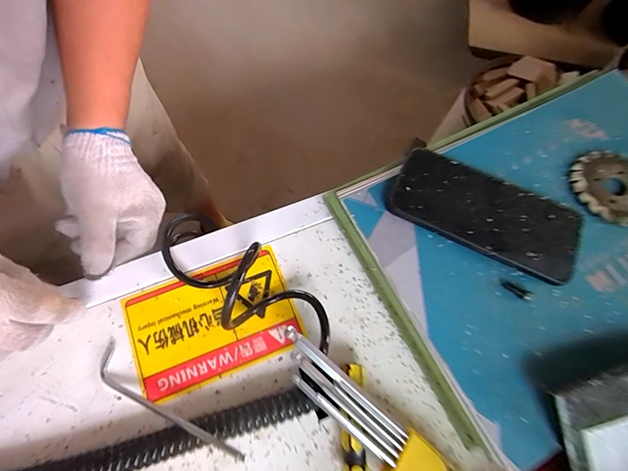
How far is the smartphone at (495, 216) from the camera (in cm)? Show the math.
Edge pixels: (390, 179), (576, 258)
Actual span parallel to the image plane ≈ 18.3 cm
Span in the image = √((576 - 390)² + (258 - 179)²) = 202 px
Focal length ≈ 370 px
Depth = focal length · actual span / span in the image = 370 · 18.3 / 202 = 33.5 cm
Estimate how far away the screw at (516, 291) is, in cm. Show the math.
Edge pixels: (500, 282), (531, 298)
Actual span parallel to the image plane ≈ 3.0 cm
Span in the image = √((531 - 500)² + (298 - 282)²) = 35 px
Depth = focal length · actual span / span in the image = 370 · 3.0 / 35 = 31.7 cm
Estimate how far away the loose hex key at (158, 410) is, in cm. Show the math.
Edge pixels: (107, 342), (242, 461)
Actual span parallel to the image plane ≈ 14.5 cm
Span in the image = √((242 - 107)² + (461 - 342)²) = 180 px
Depth = focal length · actual span / span in the image = 370 · 14.5 / 180 = 29.8 cm
